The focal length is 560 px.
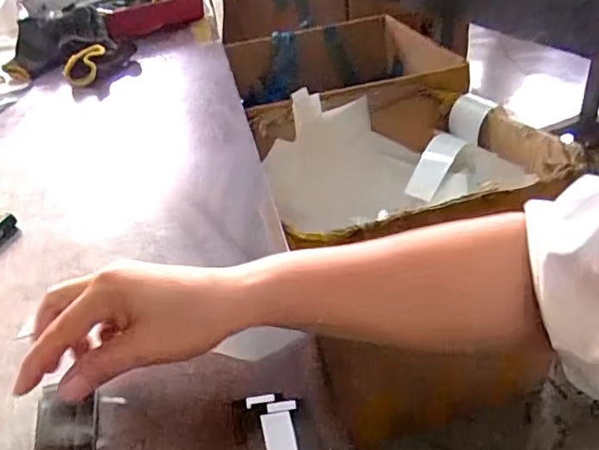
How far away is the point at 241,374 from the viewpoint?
364 millimetres

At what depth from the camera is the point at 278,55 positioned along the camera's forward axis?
1.743 m

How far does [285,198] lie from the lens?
4.359 ft

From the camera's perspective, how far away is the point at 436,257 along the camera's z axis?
36.4 cm

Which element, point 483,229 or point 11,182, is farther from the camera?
point 11,182

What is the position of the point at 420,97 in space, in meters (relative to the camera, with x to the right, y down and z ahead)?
(0.270, -0.287, 1.267)

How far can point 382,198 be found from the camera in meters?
1.424

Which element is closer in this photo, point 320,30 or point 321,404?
point 321,404

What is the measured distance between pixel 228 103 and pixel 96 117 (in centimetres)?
20.5

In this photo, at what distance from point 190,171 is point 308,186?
0.779m

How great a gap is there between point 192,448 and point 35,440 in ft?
0.313

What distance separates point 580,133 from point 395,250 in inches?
65.86

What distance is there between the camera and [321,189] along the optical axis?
135.6cm

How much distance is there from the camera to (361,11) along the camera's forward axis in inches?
67.78

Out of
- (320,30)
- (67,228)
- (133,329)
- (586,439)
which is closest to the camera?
(133,329)

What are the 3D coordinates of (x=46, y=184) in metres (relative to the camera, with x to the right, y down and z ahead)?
(-0.273, -0.044, 0.584)

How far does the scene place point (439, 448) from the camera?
1.196 meters

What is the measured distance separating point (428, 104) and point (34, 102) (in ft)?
2.789

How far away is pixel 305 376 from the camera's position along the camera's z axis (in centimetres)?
36.0

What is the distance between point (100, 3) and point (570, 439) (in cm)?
135.3

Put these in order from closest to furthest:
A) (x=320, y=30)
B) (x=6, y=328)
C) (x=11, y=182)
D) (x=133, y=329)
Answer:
(x=133, y=329) < (x=6, y=328) < (x=11, y=182) < (x=320, y=30)

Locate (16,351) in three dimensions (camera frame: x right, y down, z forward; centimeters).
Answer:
(-20.0, 8.9, 38.8)

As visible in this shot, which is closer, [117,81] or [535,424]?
[117,81]
